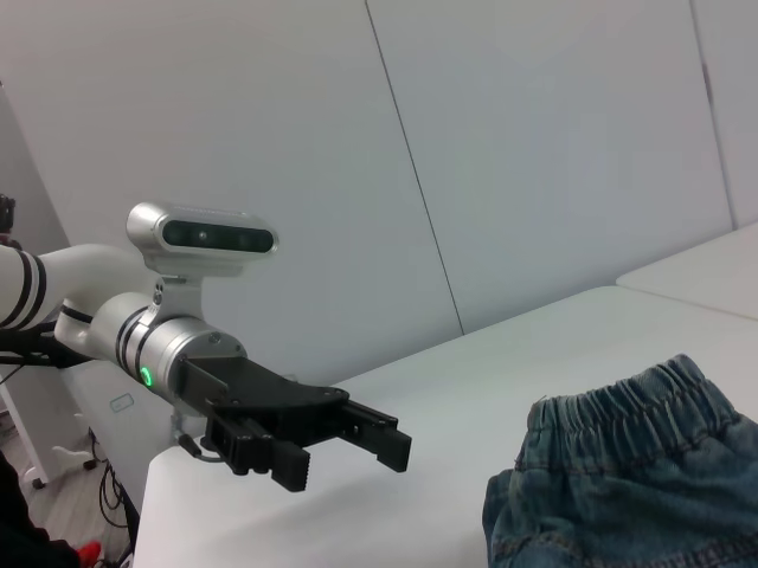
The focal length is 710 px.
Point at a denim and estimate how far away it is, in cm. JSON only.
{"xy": [635, 472], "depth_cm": 35.4}
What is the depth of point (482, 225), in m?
0.881
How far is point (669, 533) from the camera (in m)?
0.352
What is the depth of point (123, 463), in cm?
157.8
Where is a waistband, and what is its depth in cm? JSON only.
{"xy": [624, 425], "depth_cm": 35.5}
